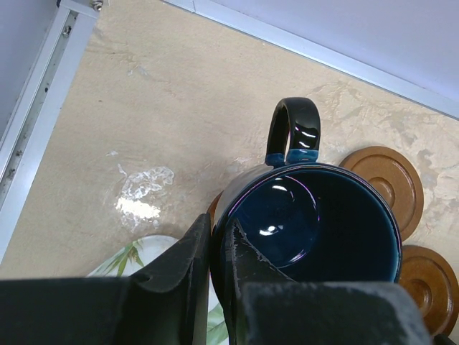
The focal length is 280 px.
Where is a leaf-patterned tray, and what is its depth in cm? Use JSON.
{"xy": [138, 254], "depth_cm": 25.2}
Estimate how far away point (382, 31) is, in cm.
29.6
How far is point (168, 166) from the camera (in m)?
0.27
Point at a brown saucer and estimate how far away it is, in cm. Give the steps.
Location: (380, 164)
Opposite edges: (362, 148), (420, 218)
Span in pixels = sqrt((420 - 362)^2 + (218 - 148)^2) = 91 px
Real span ≈ 10.2 cm
Distance from the camera = focal length * real span / span in pixels = 280 * 10.2 / 91 = 31.4 cm
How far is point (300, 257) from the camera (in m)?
0.18
